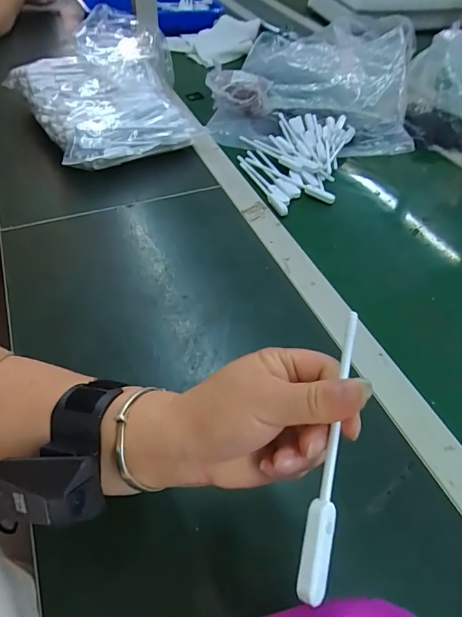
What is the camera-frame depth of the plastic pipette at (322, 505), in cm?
20.8
